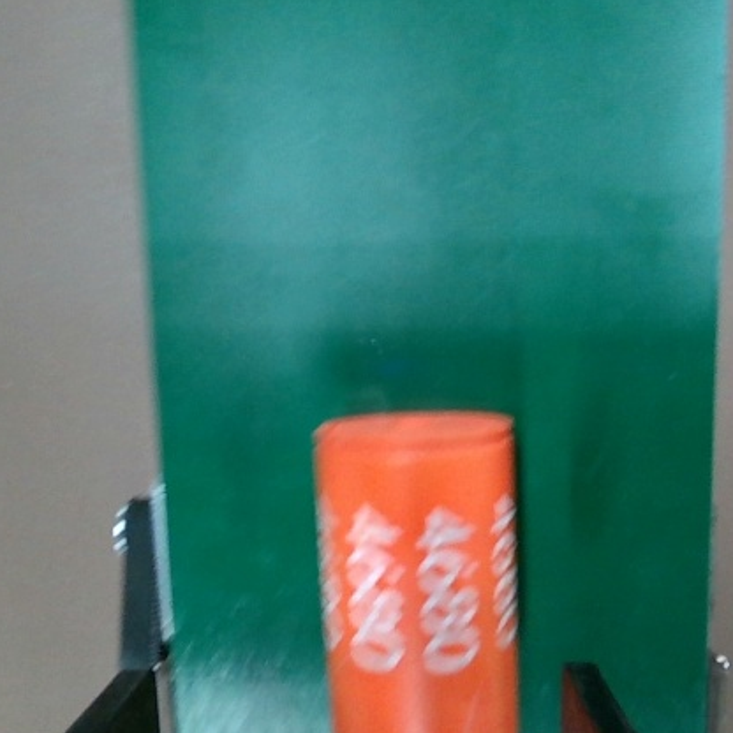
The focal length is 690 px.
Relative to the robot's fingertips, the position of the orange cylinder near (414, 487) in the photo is higher.
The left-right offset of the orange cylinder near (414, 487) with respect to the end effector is 0.012 meters right.
